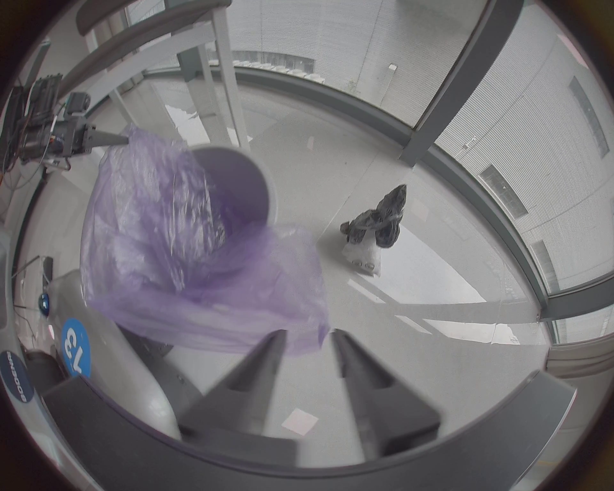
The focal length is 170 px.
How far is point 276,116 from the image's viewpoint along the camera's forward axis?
1.821 feet

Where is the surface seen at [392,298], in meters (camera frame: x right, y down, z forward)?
(0.222, 0.135, 0.385)

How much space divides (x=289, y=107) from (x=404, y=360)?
0.98 meters

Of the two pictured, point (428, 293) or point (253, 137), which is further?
point (253, 137)

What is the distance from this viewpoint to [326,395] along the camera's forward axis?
0.30 meters

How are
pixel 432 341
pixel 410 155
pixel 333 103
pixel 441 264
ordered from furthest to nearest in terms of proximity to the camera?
1. pixel 333 103
2. pixel 410 155
3. pixel 441 264
4. pixel 432 341

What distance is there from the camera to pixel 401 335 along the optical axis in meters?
0.36

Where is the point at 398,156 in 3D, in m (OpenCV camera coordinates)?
(0.355, -0.340, 0.536)

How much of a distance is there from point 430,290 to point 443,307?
0.254 feet

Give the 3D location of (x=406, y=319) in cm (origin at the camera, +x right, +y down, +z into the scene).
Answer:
(26.5, 19.1, 37.1)

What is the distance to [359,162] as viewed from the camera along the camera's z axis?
50.3 cm

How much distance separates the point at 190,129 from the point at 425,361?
3.799 ft

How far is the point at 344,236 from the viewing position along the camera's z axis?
423 millimetres

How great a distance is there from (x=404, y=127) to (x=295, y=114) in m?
0.44

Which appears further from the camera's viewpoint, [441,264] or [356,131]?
[356,131]

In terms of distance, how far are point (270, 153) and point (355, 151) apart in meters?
0.29

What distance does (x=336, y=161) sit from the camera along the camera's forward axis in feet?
1.63

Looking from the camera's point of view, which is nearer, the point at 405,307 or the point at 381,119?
the point at 405,307

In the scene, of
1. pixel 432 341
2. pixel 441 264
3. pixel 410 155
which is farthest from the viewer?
pixel 410 155

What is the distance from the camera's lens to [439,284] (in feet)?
1.32

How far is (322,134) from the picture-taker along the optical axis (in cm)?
53.5

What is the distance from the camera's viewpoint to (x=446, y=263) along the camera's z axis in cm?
42.2

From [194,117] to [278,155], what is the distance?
0.51 metres
